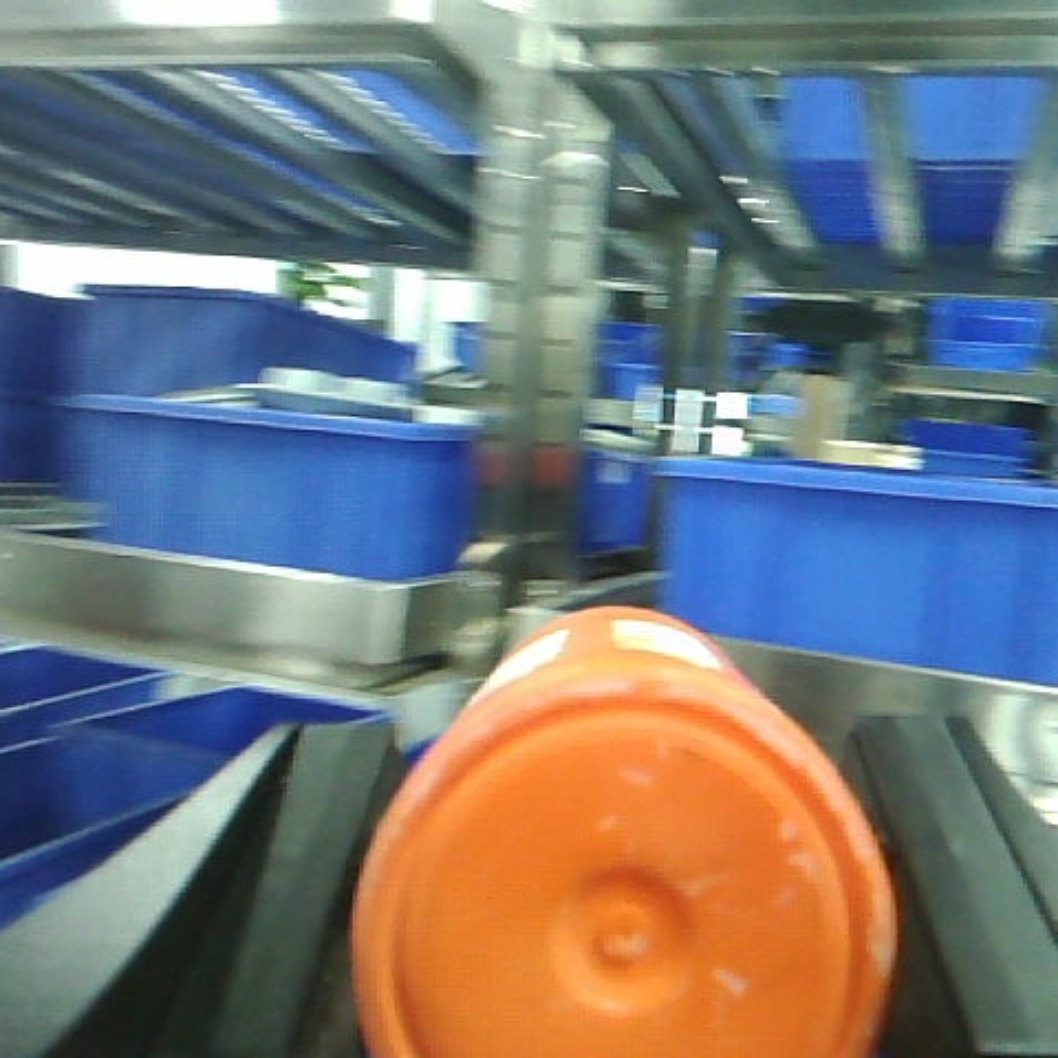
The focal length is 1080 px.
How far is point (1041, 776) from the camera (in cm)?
83.4
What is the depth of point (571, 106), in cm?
94.8
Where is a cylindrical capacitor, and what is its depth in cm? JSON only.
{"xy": [622, 948], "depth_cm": 8.9}
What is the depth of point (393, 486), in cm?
102.1
